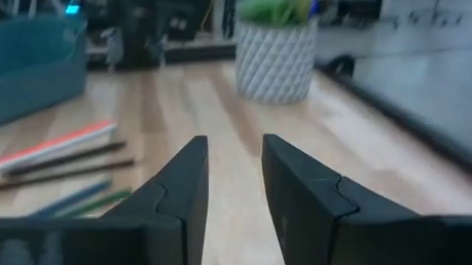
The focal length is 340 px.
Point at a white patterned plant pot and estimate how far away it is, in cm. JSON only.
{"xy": [275, 49], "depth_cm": 51.6}
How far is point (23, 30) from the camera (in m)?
0.650
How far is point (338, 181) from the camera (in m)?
0.072
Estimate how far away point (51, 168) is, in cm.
39.7
